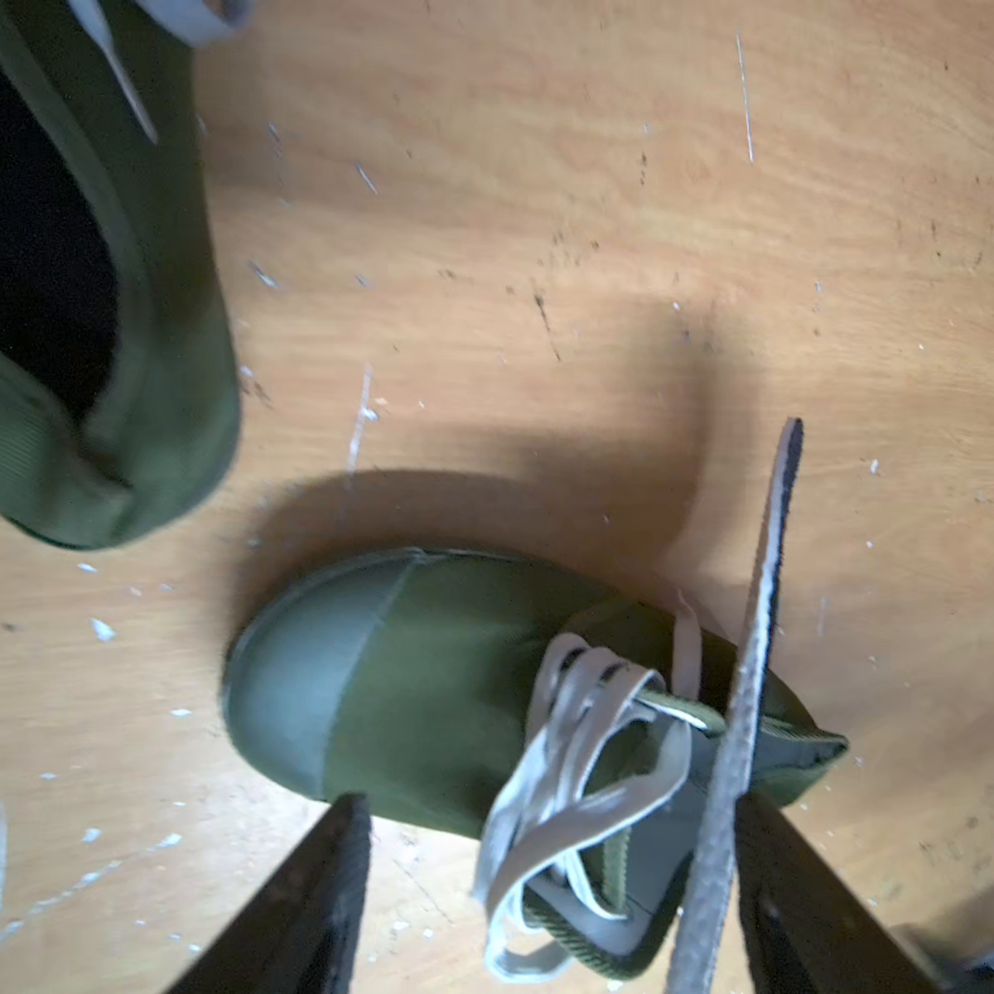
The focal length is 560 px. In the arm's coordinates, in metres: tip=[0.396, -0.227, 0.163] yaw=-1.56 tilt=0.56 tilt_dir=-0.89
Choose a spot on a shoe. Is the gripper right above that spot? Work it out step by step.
Shoe: pixel (417, 660)
Going straight down, the gripper lands at: (399, 622)
Gap right in the picture ≈ 0.006 m
Gap up in the picture ≈ -0.013 m
Picture right, in the arm's axes = (cos(yaw), sin(yaw)) = (cos(-1.56), sin(-1.56)) = (0.011, -1.000)
Picture up, in the arm's axes = (-sin(yaw), cos(yaw)) = (1.000, 0.011)
Move = gap right · picture right + gap up · picture up = 0.006 · (0.011, -1.000) + (-0.013) · (1.000, 0.011) = (-0.013, -0.006) m
New position = tip + move = (0.396, -0.227) + (-0.013, -0.006) = (0.383, -0.233) m
Distance to move = √((-0.013)² + (-0.006)²) = 0.014 m
Lined up (within 0.02 m)? 0.014 < 0.02, so yes
